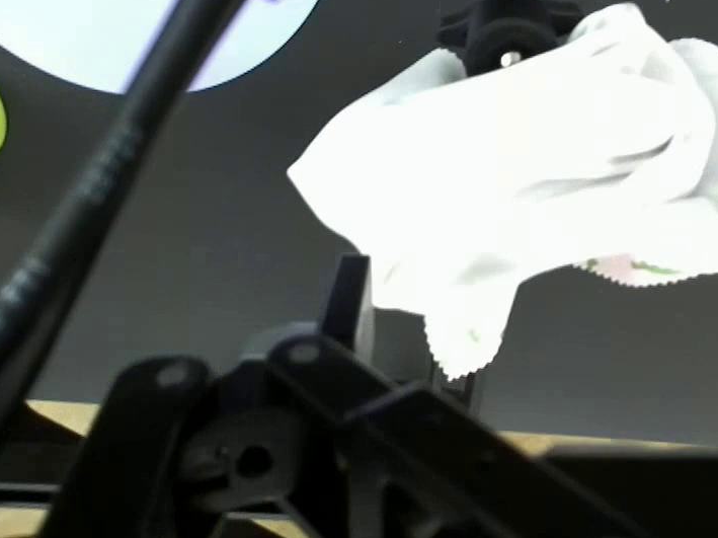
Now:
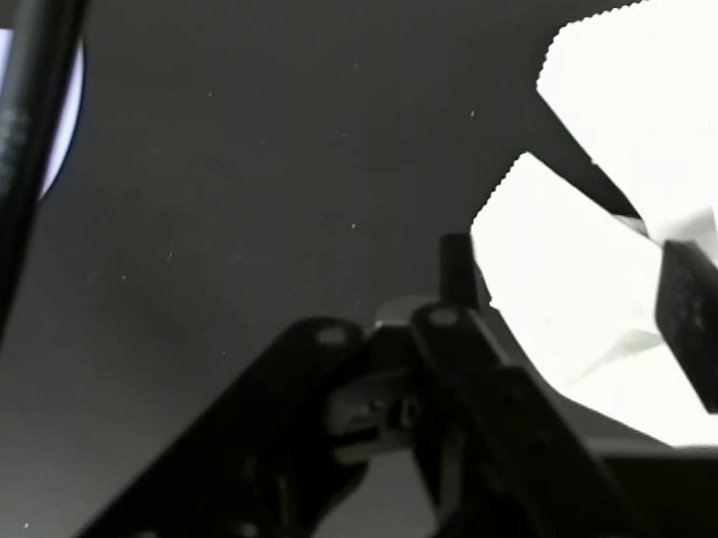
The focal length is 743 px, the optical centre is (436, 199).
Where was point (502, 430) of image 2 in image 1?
on the gripper
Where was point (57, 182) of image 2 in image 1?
out of view
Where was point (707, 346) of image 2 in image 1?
on the gripper
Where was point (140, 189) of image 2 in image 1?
out of view
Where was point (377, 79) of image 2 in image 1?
out of view
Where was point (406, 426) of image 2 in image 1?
on the gripper
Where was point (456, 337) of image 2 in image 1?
on the gripper
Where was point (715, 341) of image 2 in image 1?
on the gripper
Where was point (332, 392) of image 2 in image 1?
on the gripper
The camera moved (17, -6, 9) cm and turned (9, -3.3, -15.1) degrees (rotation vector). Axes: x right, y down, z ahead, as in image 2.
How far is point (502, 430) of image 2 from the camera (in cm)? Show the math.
In image 1: it moves with the camera, so can't triangulate
Depth by eye ≈ 9.0 cm
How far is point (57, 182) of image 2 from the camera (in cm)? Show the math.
In image 1: out of view, so can't triangulate
Depth by eye ≈ 34.9 cm
